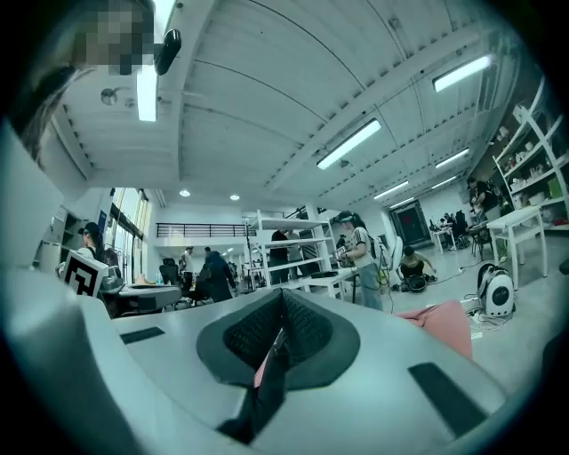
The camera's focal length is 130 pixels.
How much is the distance from pixel (363, 161) to pixel (275, 278) in feet?
11.7 feet
Compared with pixel (179, 207), is pixel (363, 161) closer to the camera?
yes
Tell me which of pixel (213, 156) and pixel (283, 171) sits nearer to the lens.
pixel (213, 156)
What is the direct line distance between pixel (348, 218) and pixel (179, 207) in feet?
29.3 feet
Estimate the distance that separates pixel (368, 192) and pixel (283, 171). (Unit: feet)
11.9 feet
what depth is pixel (348, 218) at
(Unit: feet)
5.4 feet
At what distance from the camera does pixel (368, 192) appear in feet?
14.7 feet
